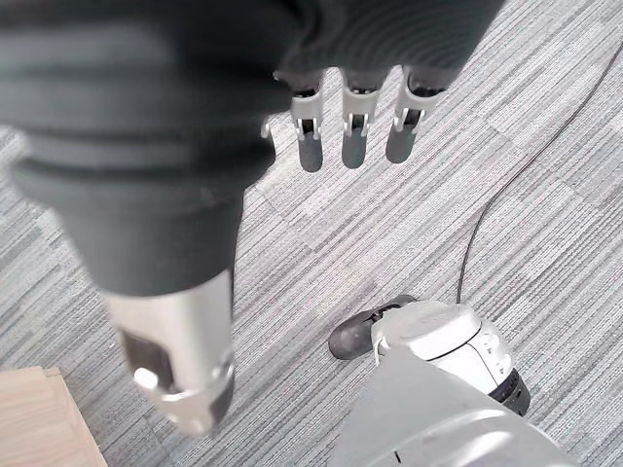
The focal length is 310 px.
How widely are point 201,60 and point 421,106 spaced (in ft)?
0.39

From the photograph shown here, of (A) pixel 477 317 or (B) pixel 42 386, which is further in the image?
(B) pixel 42 386

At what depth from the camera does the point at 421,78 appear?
10.8 cm

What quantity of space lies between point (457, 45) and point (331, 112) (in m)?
0.58

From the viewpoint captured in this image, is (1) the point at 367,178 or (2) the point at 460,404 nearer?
(2) the point at 460,404

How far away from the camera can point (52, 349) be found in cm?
58.4

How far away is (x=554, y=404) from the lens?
0.48 metres

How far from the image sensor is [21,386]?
48.0cm

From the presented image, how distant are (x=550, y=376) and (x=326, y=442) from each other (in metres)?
0.37

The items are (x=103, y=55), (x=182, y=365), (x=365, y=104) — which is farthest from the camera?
(x=365, y=104)

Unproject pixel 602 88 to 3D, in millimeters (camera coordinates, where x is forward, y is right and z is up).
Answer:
(546, 553, 293)

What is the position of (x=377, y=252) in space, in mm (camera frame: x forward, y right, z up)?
(549, 144, -5)

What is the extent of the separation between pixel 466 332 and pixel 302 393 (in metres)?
0.35

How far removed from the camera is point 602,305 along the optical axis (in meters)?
0.49

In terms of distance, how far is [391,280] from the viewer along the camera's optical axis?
53.6cm

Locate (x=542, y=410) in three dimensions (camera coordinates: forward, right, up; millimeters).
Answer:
(479, 383, -250)

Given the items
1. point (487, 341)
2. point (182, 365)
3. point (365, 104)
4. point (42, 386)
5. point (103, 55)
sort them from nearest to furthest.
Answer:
point (103, 55), point (182, 365), point (365, 104), point (487, 341), point (42, 386)

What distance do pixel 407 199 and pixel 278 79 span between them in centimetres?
54.0

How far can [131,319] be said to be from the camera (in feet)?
0.23

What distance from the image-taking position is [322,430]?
0.51 m

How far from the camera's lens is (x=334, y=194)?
0.58m

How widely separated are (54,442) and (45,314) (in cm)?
25.0

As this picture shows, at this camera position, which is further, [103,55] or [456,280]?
[456,280]
